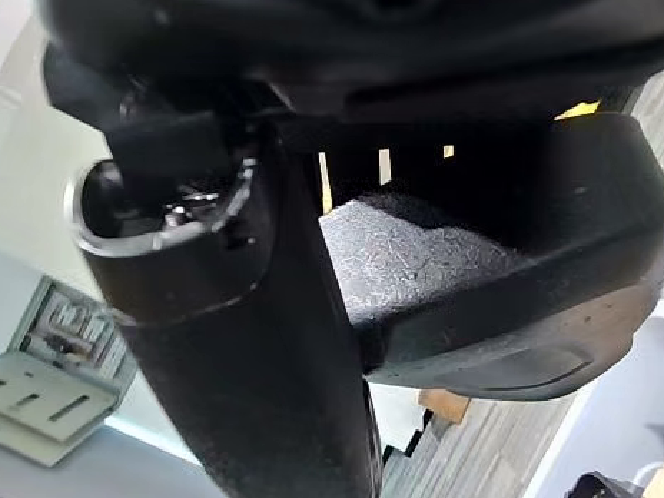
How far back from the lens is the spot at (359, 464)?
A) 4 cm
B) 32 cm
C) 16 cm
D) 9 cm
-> D)
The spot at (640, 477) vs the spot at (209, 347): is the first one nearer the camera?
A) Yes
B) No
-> B)
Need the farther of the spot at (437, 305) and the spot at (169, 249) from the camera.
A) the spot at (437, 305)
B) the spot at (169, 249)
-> A)
